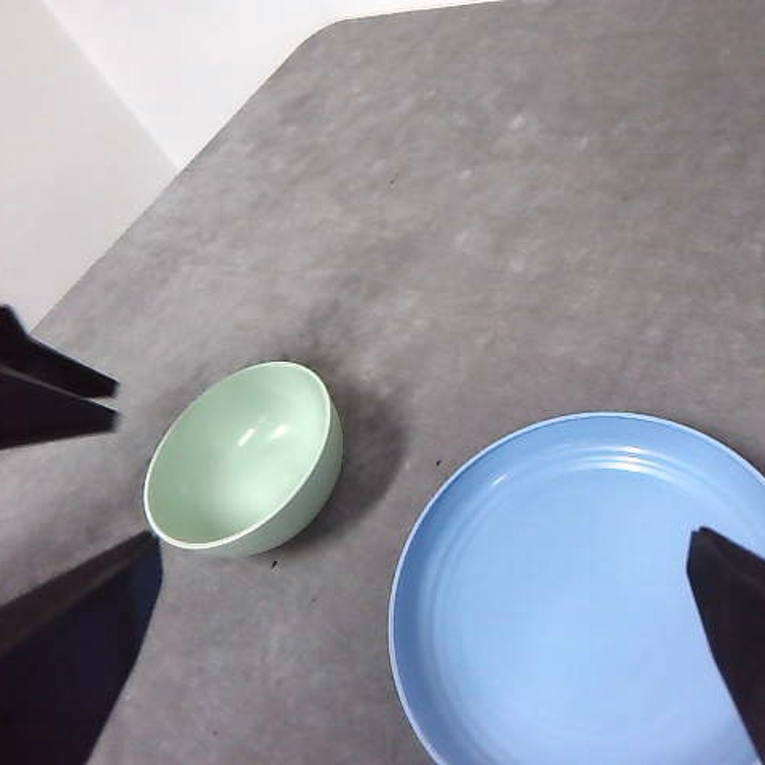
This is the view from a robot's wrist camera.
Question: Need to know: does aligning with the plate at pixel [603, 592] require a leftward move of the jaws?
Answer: No.

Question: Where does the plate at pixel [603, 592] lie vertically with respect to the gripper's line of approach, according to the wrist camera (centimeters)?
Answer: 15.4 centimeters down.

